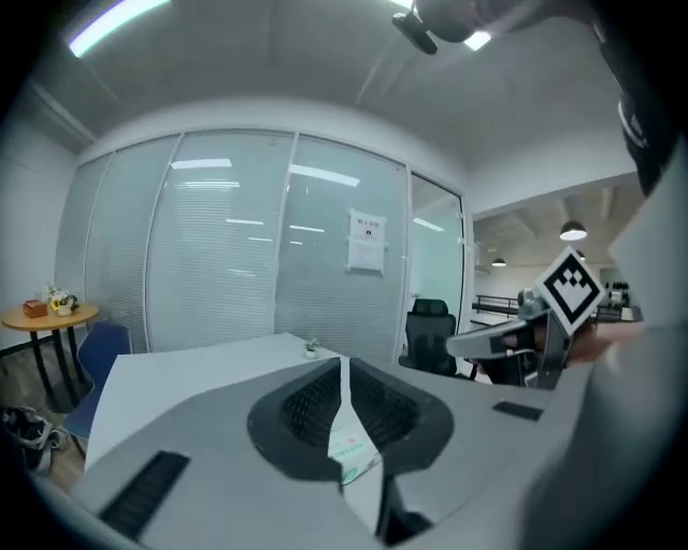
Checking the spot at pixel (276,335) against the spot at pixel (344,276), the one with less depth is the spot at pixel (276,335).
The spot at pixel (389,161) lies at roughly 4.8ft from the camera.
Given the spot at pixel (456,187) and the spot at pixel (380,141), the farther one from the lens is the spot at pixel (456,187).
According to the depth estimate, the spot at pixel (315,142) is 4.1ft from the camera.
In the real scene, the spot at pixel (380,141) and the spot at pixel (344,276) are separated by 5.0ft, point to point.
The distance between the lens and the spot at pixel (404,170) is 5.0ft.
